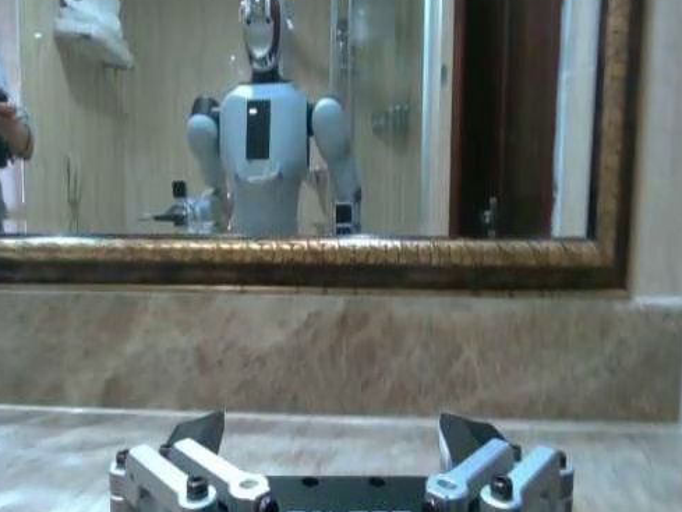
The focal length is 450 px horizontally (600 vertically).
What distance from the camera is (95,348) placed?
1.931 feet

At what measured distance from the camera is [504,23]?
5.275 feet

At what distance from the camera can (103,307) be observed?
0.59m

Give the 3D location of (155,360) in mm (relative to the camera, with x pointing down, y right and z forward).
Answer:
(105, -249, 589)

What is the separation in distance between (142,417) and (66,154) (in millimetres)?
2213

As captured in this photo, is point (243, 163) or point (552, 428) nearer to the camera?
point (552, 428)

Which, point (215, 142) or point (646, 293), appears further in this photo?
point (215, 142)

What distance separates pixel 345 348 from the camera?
591 millimetres

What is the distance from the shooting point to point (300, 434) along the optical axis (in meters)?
0.55

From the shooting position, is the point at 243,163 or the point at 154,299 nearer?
the point at 154,299

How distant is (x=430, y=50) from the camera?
7.468 ft

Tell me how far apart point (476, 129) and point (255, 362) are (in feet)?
4.46

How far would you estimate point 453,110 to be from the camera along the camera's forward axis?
173.4 cm

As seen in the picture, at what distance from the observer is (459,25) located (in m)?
1.67

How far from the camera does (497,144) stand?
1658mm

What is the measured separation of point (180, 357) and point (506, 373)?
42.7 centimetres

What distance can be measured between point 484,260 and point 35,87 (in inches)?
90.46

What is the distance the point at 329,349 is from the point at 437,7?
2.00 meters

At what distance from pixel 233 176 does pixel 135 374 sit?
0.88 meters

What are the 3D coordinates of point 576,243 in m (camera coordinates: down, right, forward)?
(-0.011, 0.288, 0.579)

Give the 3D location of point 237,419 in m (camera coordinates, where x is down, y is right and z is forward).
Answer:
(0.161, -0.137, 0.585)

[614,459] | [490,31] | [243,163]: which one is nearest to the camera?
[614,459]

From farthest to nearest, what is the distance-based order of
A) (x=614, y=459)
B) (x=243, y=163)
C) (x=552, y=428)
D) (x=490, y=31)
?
(x=490, y=31) → (x=243, y=163) → (x=552, y=428) → (x=614, y=459)
